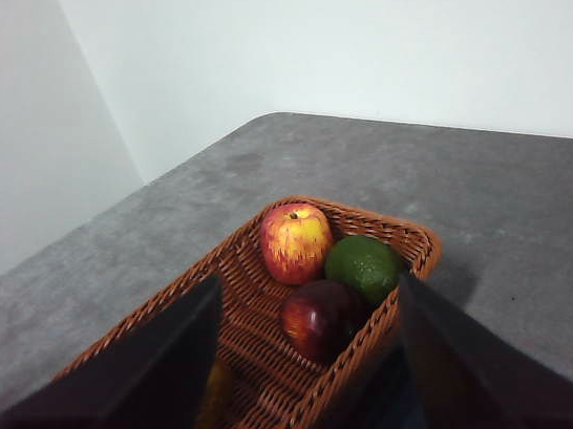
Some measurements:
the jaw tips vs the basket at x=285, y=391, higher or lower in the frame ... higher
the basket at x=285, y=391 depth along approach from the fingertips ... 169 mm
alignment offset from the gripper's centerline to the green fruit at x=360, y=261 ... right by 43 mm, down by 132 mm
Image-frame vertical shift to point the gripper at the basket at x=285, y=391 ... down
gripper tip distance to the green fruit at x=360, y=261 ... 267 mm
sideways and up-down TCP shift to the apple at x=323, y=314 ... right by 11 mm, down by 145 mm
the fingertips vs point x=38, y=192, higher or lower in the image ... lower
